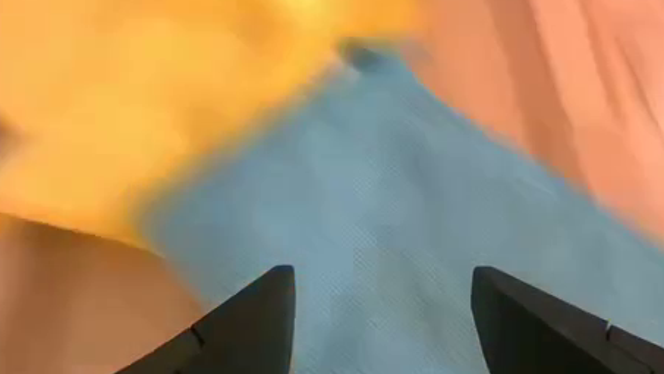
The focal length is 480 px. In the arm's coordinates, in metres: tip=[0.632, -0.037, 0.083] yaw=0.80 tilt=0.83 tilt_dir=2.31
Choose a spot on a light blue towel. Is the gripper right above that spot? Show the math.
Light blue towel: pixel (374, 197)
Going straight down, the gripper lands at: (364, 355)
Error right in the picture ~ 0.004 m
Error up in the picture ~ 0.066 m
Picture right, in the arm's axes = (cos(yaw), sin(yaw)) = (cos(0.80), sin(0.80)) = (0.697, 0.717)
Picture up, in the arm's axes = (-sin(yaw), cos(yaw)) = (-0.717, 0.697)
Move = error right * picture right + error up * picture up = 0.004 * (0.697, 0.717) + 0.066 * (-0.717, 0.697) = (-0.045, 0.049) m
New position = tip + move = (0.632, -0.037) + (-0.045, 0.049) = (0.587, 0.012) m
Distance to move = sqrt((-0.045)**2 + 0.049**2) = 0.067 m
Lined up (within 0.02 m)? 0.067 >= 0.02, so no
